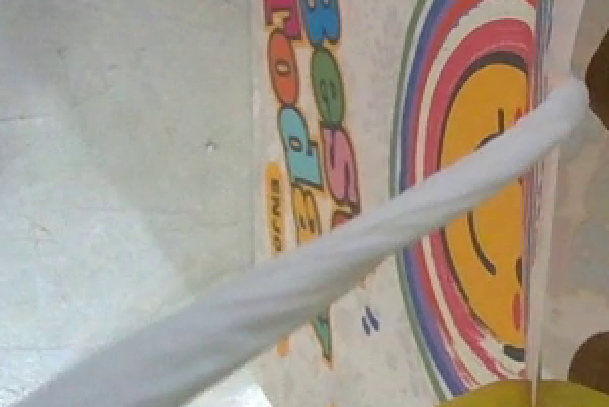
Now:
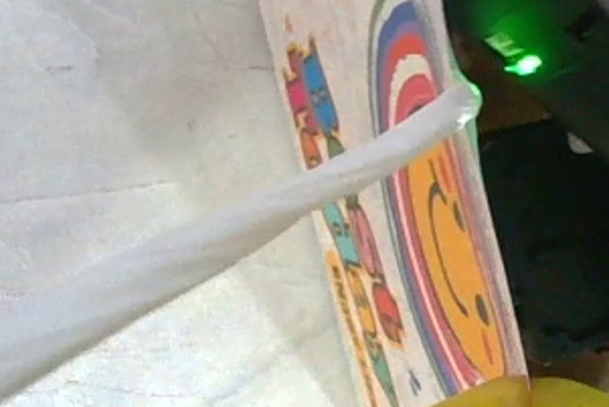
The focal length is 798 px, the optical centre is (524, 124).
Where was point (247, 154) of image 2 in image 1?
[130, 88]
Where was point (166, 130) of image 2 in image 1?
[31, 58]
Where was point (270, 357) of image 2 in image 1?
[152, 308]
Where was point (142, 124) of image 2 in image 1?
[1, 49]
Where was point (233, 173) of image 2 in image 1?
[113, 109]
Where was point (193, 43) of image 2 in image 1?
out of view
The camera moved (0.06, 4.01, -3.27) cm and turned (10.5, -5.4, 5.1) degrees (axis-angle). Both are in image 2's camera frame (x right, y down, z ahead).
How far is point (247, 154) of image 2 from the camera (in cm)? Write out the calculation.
Match in image 1: (130, 88)
Lens distortion: small
Without the rotation = (130, 88) rotated by (-10.5, 5.4, -5.1) degrees = (220, 264)
Parallax in y = 264 − 154 = 110 px
Pixels from centre = 264 − 124 = 140 px
Depth = (focal length × move down − pixels from centre × move ahead) ÷ parallax = (798 × 4.01 − 140 × (-3.27)) ÷ 110 = (3199.98 − (-457.8)) ÷ 110 = 3657.78 ÷ 110 = 33.3 cm
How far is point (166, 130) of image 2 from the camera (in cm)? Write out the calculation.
Match in image 1: (31, 58)
Lens distortion: too large to triangulate
Estimated depth ≈ 31.8 cm
